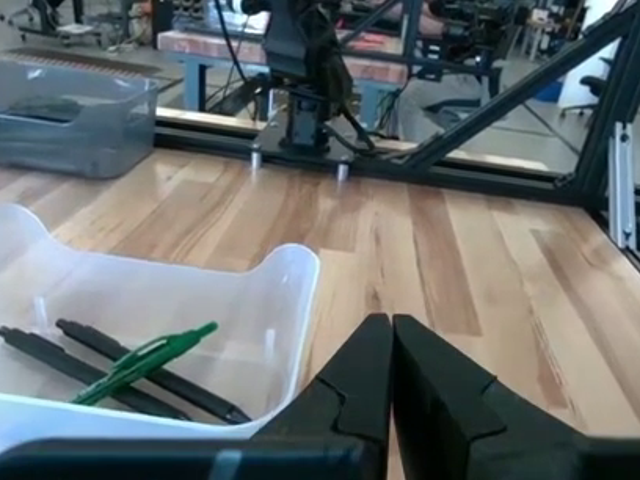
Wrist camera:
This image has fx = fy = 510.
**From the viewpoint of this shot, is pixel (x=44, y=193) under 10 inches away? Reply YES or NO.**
NO

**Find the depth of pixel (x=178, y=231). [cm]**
Maybe 46.4 centimetres.

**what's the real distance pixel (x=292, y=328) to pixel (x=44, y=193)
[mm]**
~342 millimetres

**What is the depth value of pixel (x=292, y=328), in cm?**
Its depth is about 29.1 centimetres.

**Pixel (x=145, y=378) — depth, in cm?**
28.4 centimetres, roughly.

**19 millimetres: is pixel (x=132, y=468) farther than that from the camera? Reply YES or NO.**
YES

